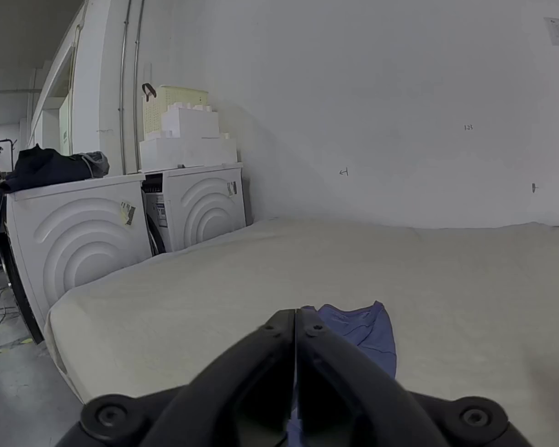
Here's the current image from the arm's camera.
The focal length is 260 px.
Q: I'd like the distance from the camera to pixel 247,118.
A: 60.6in.
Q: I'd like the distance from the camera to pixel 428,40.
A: 34.8in.
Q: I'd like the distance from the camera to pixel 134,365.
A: 15.1in.
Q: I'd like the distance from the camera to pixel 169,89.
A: 49.7in.
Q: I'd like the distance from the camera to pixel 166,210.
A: 41.9in.
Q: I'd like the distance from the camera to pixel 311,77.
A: 49.4in.
